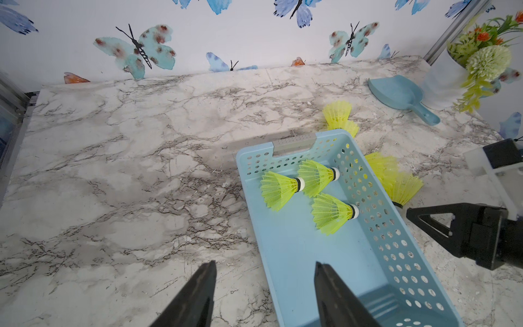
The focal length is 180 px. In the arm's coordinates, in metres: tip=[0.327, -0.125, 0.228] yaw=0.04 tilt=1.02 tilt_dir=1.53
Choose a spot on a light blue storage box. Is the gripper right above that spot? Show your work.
Light blue storage box: pixel (373, 253)
Where the gripper would land: (246, 281)
Offset right in the image ≈ 0.217 m
Offset up in the image ≈ 0.037 m
Image right, in the arm's axes = (cos(yaw), sin(yaw)) = (cos(0.04), sin(0.04)) = (0.999, 0.040)
Image up, in the arm's axes = (-sin(yaw), cos(yaw)) = (-0.040, 0.999)
Move = offset right × image right + offset up × image up = 0.217 × (0.999, 0.040) + 0.037 × (-0.040, 0.999) = (0.215, 0.046) m
Goal = tip + move = (0.327, -0.125) + (0.215, 0.046) = (0.542, -0.079) m
Length of the move = √(0.215² + 0.046²) = 0.220 m
Lined up (within 0.02 m)? 0.220 ≥ 0.02, so no
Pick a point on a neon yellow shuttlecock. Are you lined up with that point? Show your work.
Neon yellow shuttlecock: pixel (333, 212)
Where the gripper would land: (246, 281)
Offset right in the image ≈ 0.143 m
Offset up in the image ≈ 0.094 m
Image right, in the arm's axes = (cos(yaw), sin(yaw)) = (cos(0.04), sin(0.04)) = (0.999, 0.040)
Image up, in the arm's axes = (-sin(yaw), cos(yaw)) = (-0.040, 0.999)
Move = offset right × image right + offset up × image up = 0.143 × (0.999, 0.040) + 0.094 × (-0.040, 0.999) = (0.139, 0.100) m
Goal = tip + move = (0.327, -0.125) + (0.139, 0.100) = (0.466, -0.025) m
Length of the move = √(0.139² + 0.100²) = 0.171 m
Lined up (within 0.02 m)? 0.171 ≥ 0.02, so no
